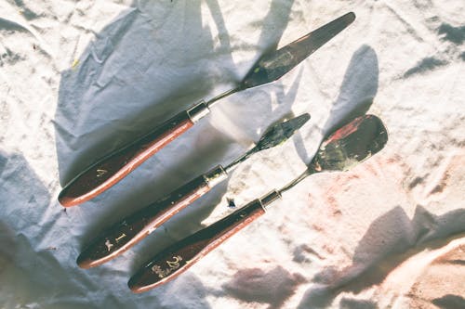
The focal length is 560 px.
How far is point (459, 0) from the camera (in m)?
0.397
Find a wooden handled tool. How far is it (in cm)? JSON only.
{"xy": [190, 116], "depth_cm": 36.8}
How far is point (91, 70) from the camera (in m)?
0.398
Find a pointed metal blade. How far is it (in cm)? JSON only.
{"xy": [294, 53], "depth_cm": 39.4}
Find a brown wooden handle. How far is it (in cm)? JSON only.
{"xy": [127, 158], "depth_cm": 36.7}
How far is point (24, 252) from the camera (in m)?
0.406
